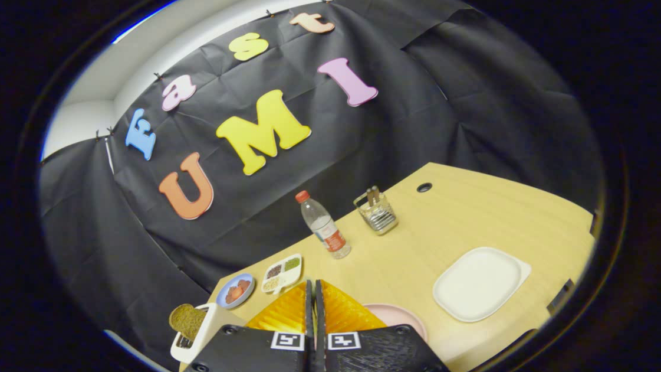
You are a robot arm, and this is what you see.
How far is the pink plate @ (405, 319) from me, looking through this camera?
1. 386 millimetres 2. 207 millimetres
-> 2.
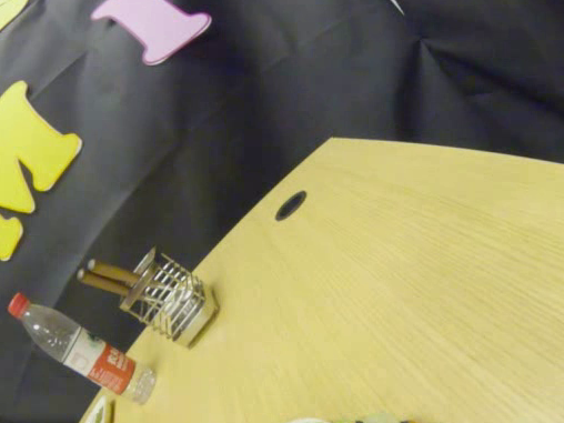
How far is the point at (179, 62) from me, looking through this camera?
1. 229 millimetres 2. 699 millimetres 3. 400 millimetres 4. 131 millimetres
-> 2.
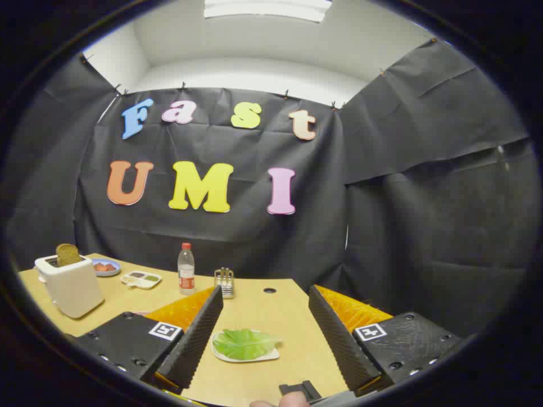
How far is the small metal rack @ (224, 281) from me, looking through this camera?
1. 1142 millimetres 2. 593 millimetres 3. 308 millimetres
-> 2.
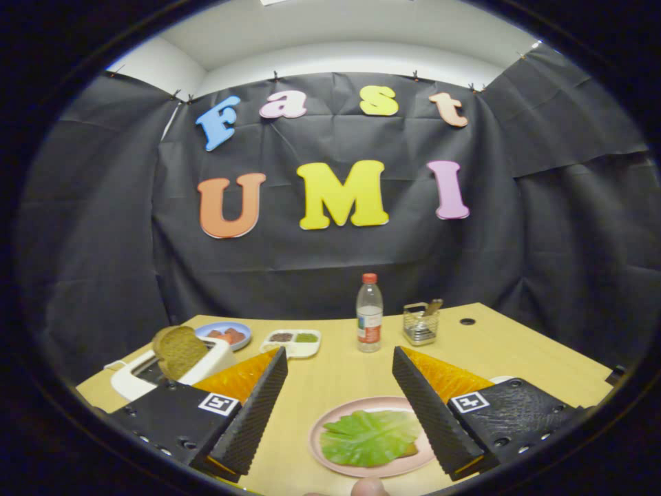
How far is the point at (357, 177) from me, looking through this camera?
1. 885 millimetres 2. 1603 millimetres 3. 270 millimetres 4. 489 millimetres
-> 1.
